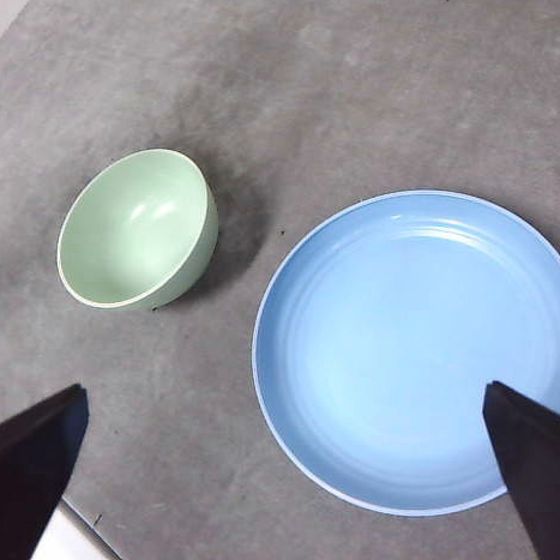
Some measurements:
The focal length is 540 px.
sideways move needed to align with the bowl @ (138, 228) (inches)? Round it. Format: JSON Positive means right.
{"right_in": -5}
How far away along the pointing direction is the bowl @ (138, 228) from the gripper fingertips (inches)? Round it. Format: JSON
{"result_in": 14}
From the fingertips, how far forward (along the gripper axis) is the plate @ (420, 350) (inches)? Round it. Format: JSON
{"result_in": 8}
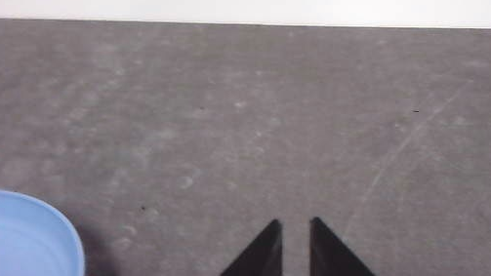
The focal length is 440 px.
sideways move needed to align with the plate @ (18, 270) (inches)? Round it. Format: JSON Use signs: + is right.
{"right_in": -7}
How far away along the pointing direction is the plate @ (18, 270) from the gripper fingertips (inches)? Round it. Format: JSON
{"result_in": 5}
